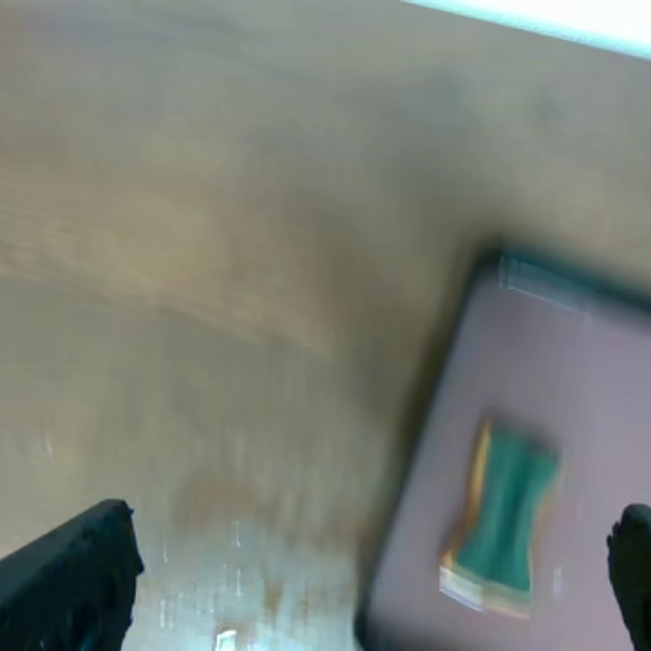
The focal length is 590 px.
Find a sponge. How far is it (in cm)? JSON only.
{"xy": [485, 561], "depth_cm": 35.2}
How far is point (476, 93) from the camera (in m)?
0.477
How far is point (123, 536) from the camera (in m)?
0.093
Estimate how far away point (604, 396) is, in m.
0.395
